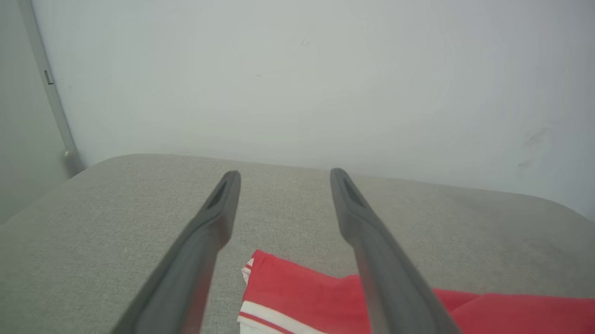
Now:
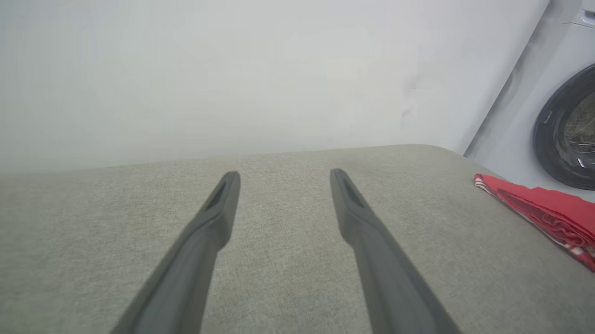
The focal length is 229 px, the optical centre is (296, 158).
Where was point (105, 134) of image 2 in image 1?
[277, 145]
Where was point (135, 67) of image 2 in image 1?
[306, 106]
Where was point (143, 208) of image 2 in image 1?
[320, 194]
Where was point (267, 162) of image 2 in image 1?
[390, 183]
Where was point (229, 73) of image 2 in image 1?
[365, 114]
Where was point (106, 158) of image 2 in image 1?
[272, 161]
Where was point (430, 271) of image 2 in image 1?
[515, 280]
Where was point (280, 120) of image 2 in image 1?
[395, 153]
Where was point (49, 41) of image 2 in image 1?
[265, 87]
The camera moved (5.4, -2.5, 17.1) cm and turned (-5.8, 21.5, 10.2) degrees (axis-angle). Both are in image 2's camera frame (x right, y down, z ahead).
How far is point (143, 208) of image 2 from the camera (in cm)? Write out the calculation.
Same point in image 1: (320, 194)
Lens distortion: small
Without the rotation = (320, 194) rotated by (5.8, -21.5, -10.2) degrees = (237, 174)
Disparity in x = 237 - 143 = 94 px
Pixels from centre = 237 - 296 = -59 px
Depth = (focal length · move right - pixels from centre · move ahead) / disparity = (229 · 5.4 - (-59) · 17.1) / 94 = (1236.6 - (-1008.9)) / 94 = 2245.5 / 94 = 23.9 cm
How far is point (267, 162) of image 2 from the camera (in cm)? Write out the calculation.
Same point in image 1: (390, 183)
Lens distortion: small
Without the rotation = (390, 183) rotated by (5.8, -21.5, -10.2) degrees = (300, 150)
Disparity in x = 300 - 267 = 33 px
Pixels from centre = 300 - 296 = 4 px
Depth = (focal length · move right - pixels from centre · move ahead) / disparity = (229 · 5.4 - 4 · 17.1) / 33 = (1236.6 - 68.4) / 33 = 1168.2 / 33 = 35.4 cm
